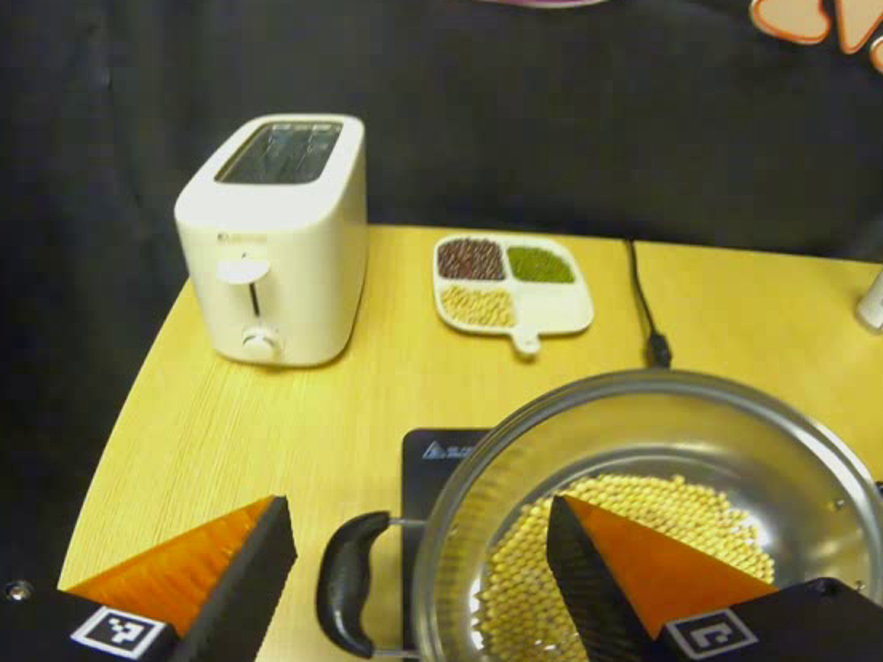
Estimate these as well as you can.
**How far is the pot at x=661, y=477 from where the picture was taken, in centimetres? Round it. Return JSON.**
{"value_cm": 25}

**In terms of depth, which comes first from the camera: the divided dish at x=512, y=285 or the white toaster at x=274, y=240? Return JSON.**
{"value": "white toaster"}

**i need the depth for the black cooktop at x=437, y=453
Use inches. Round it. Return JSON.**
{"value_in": 12}

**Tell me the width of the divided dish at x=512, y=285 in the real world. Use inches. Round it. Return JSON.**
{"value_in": 6}

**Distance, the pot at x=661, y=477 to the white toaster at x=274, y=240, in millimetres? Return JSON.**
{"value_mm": 296}

